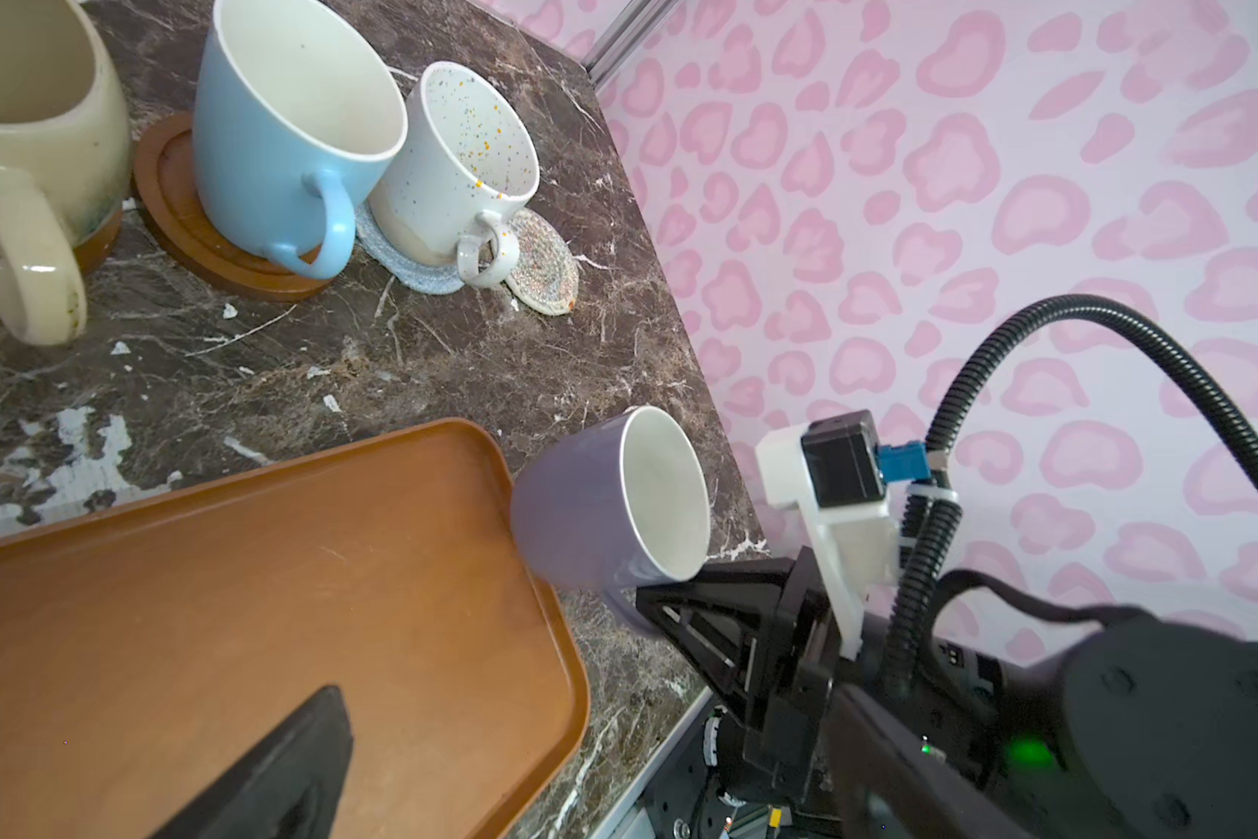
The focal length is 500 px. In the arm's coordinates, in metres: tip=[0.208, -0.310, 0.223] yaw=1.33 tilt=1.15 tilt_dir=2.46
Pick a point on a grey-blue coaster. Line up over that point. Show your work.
Grey-blue coaster: pixel (434, 281)
Going straight down, the gripper lands at: (250, 726)
Gap right in the picture ≈ 0.044 m
Gap up in the picture ≈ 0.274 m
Picture right, in the arm's axes = (cos(yaw), sin(yaw)) = (cos(1.33), sin(1.33)) = (0.238, 0.971)
Picture up, in the arm's axes = (-sin(yaw), cos(yaw)) = (-0.971, 0.238)
Move = gap right × picture right + gap up × picture up = 0.044 × (0.238, 0.971) + 0.274 × (-0.971, 0.238) = (-0.256, 0.108) m
Goal = tip + move = (0.208, -0.310) + (-0.256, 0.108) = (-0.048, -0.202) m
Distance to move = √((-0.256)² + 0.108²) = 0.278 m
Lined up already (within 0.02 m)? 0.278 ≥ 0.02, so no
